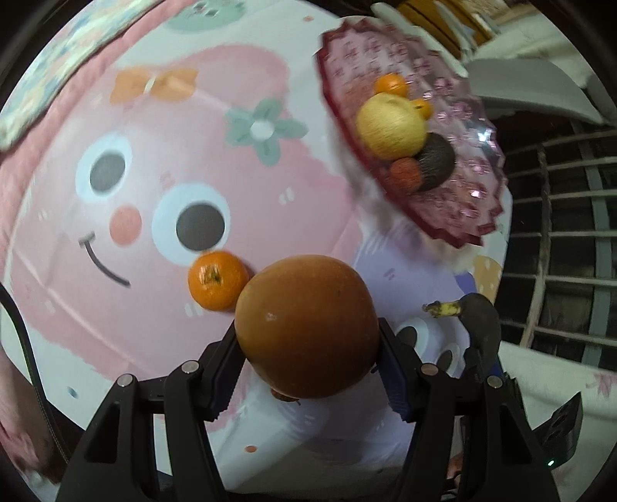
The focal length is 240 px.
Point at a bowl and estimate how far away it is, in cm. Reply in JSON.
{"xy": [463, 216], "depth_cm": 21.4}
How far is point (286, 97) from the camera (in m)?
0.194
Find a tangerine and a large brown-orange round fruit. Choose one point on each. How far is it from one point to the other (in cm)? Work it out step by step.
Tangerine: pixel (218, 279), depth ≈ 14.8 cm
Large brown-orange round fruit: pixel (307, 324), depth ≈ 8.3 cm
Gap across the image ≈ 5.9 cm
Depth gap = 14.8 - 8.3 = 6.5 cm
Straight-line distance = √(gap across the image² + depth gap²) = √(5.9² + 6.5²) = 8.8 cm
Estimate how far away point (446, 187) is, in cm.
24.2
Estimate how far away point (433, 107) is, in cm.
23.8
